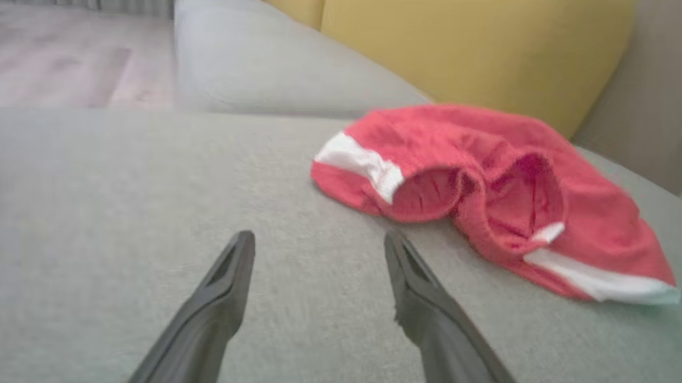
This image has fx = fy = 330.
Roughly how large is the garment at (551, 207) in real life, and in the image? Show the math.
Real span ≈ 24.4 cm
Edge pixels: (352, 124), (664, 255)
Apparent span = √((664 - 352)² + (255 - 124)²) = 338 px
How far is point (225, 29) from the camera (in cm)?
91.2
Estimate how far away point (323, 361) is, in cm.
15.2
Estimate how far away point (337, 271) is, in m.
0.194
